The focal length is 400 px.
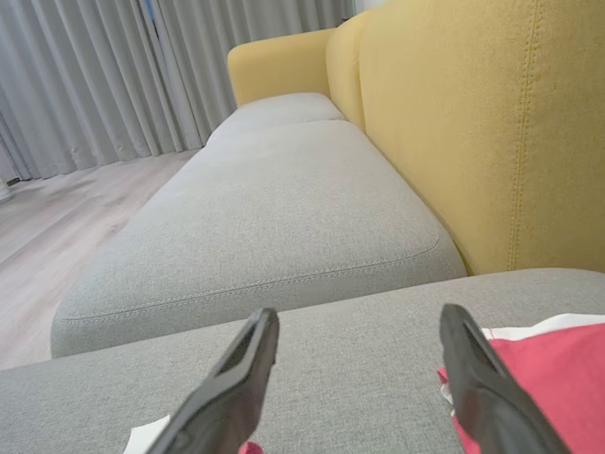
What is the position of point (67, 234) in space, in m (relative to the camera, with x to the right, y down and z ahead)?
(-1.085, 0.045, 2.018)

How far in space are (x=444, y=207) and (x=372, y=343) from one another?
37.0 cm

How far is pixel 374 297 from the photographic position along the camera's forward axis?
378 millimetres

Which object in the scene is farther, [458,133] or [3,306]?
[3,306]

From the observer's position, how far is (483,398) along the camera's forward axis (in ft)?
0.239

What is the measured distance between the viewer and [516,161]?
1.387 ft

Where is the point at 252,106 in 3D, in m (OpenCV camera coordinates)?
(-0.253, -0.622, 2.282)

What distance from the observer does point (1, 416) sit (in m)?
0.295

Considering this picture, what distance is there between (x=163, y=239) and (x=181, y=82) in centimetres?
310.8

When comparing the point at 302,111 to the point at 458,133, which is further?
the point at 302,111

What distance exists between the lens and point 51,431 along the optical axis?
0.867 feet

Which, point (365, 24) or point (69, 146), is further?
point (69, 146)

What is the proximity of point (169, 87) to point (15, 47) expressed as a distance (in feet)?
3.586

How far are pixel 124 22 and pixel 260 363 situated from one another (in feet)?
12.315

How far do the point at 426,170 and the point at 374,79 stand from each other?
0.555 metres

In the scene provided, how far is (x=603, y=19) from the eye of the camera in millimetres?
353

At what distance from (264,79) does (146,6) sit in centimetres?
132.0

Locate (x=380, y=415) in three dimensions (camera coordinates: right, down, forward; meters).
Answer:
(0.044, 0.108, 0.218)

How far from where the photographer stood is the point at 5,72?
3.382m

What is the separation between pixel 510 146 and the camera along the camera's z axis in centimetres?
42.4

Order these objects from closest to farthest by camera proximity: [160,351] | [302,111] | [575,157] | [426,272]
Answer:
[160,351], [575,157], [426,272], [302,111]

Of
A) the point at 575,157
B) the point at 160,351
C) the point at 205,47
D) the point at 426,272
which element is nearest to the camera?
the point at 160,351

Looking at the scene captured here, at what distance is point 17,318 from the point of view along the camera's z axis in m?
1.305
